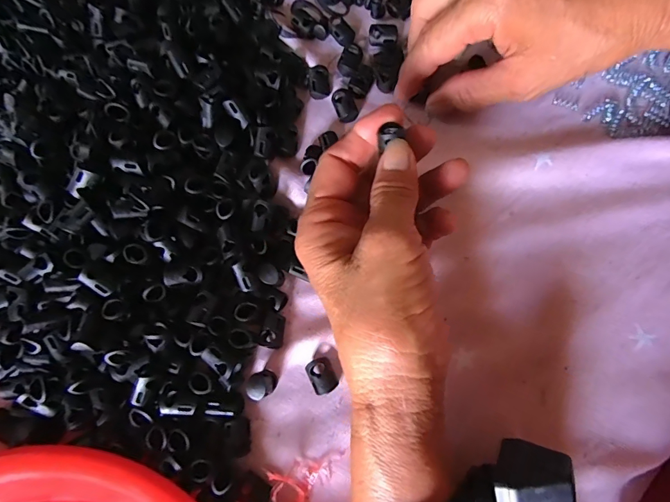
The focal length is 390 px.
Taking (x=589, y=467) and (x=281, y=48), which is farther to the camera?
(x=281, y=48)

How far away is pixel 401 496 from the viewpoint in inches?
5.98

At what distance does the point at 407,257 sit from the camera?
15.9 centimetres

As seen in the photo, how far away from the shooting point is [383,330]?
15.2 cm

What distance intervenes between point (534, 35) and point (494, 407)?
0.196 m

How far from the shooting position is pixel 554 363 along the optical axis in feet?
0.695

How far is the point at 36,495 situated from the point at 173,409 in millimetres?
87

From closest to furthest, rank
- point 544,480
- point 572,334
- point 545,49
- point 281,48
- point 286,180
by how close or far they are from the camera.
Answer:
point 544,480 < point 545,49 < point 572,334 < point 286,180 < point 281,48

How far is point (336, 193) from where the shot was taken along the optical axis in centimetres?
19.7

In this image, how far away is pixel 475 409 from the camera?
0.684ft

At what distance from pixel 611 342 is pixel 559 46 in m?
0.162

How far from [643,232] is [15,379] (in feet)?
1.251

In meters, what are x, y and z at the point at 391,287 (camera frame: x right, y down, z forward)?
(0.023, 0.015, 0.156)

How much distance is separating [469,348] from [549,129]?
0.502ft

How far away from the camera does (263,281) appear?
9.14 inches

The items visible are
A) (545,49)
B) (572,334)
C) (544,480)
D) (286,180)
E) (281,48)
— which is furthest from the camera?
(281,48)

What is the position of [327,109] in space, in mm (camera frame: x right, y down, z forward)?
(-4, -96, 269)

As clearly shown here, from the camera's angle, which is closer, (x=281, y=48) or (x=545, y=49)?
(x=545, y=49)

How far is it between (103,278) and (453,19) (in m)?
0.233

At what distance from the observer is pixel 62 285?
0.232m

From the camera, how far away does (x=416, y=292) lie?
15.8cm

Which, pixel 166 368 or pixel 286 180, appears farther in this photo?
pixel 286 180

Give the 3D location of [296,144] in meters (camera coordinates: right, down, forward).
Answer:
(-0.024, -0.071, 0.265)
